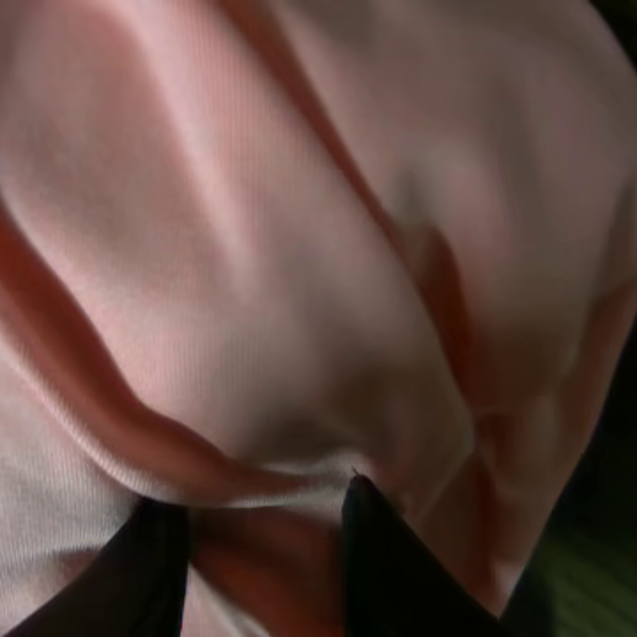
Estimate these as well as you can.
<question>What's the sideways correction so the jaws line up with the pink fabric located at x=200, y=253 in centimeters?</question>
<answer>left by 1.0cm</answer>
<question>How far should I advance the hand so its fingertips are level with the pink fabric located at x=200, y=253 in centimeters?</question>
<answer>1.4cm</answer>
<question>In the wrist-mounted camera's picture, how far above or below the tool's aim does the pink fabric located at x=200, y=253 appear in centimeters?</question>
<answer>up by 4.3cm</answer>
